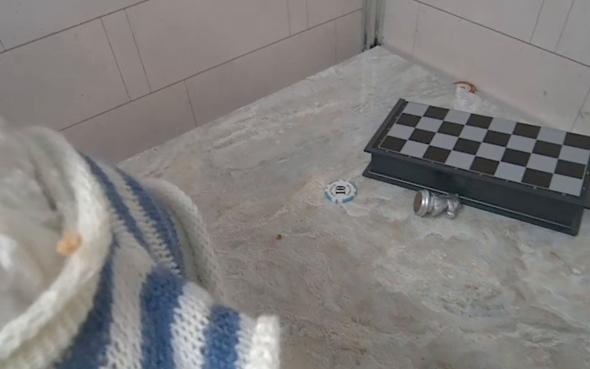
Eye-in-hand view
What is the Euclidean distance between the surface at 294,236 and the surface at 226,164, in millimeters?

176

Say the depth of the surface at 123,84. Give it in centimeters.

69.9

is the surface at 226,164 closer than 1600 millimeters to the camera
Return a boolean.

true

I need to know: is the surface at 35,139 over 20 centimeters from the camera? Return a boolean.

false

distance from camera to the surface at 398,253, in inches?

19.5

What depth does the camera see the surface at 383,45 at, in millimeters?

909

